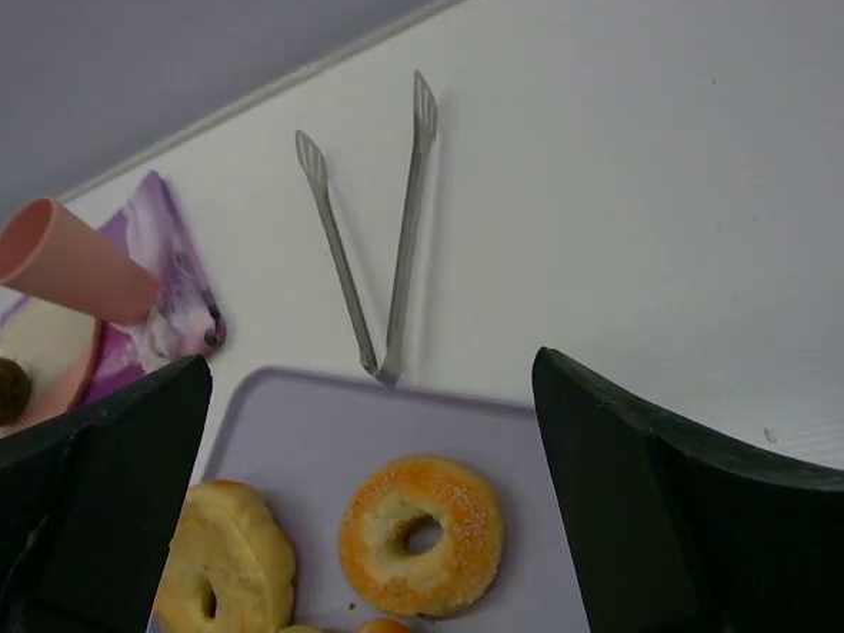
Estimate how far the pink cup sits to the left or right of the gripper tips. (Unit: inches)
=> Approximately 10.8 in left.
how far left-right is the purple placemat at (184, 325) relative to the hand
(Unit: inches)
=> 6.8 in left, approximately.
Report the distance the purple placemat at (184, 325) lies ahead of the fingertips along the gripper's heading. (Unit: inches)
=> 8.5 in ahead.
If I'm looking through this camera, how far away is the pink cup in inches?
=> Roughly 18.2 in from the viewpoint.
